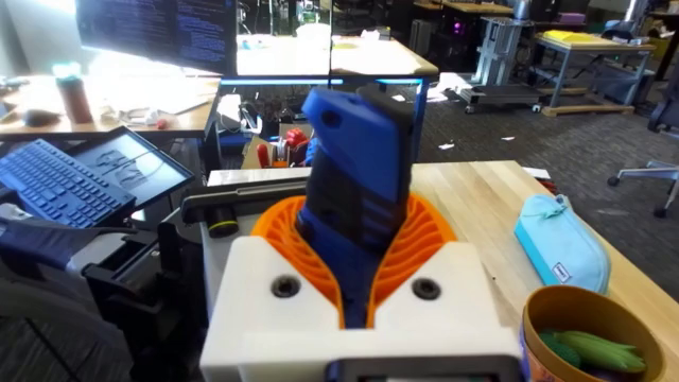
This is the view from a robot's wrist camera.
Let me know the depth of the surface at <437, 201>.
91.6 centimeters, roughly.
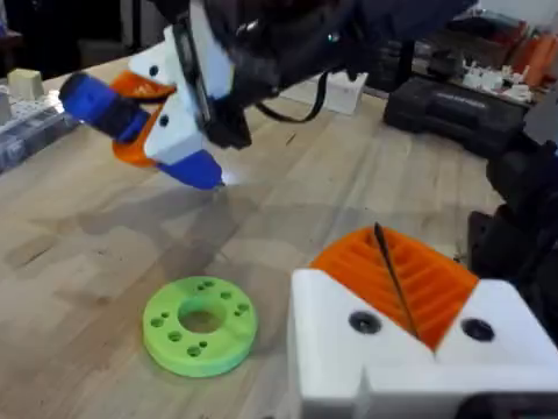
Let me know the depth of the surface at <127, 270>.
38.3 centimeters, roughly.
